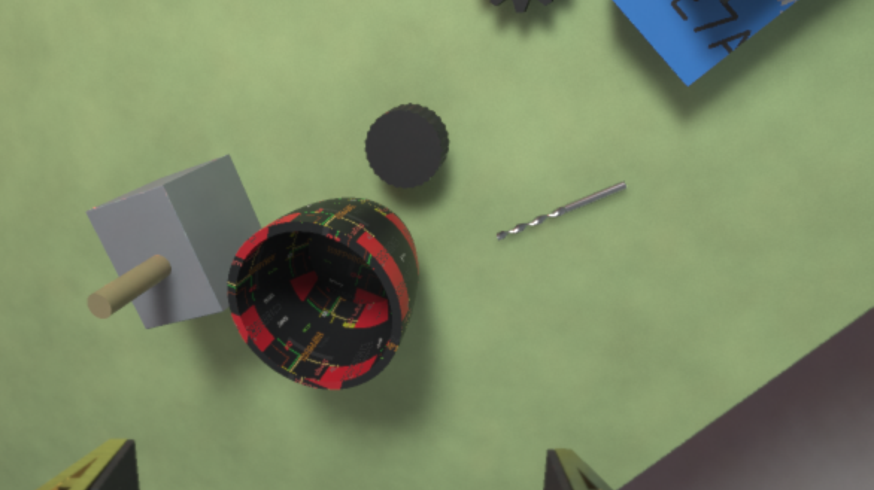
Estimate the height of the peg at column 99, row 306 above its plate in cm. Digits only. 4
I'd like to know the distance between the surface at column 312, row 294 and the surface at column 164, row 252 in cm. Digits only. 8
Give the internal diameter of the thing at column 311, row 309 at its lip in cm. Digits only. 8
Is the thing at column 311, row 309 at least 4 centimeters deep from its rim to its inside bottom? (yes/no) Yes.
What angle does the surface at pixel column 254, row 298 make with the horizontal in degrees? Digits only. 87
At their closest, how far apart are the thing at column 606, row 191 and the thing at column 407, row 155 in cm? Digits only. 4
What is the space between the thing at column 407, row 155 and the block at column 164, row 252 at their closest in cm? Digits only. 8
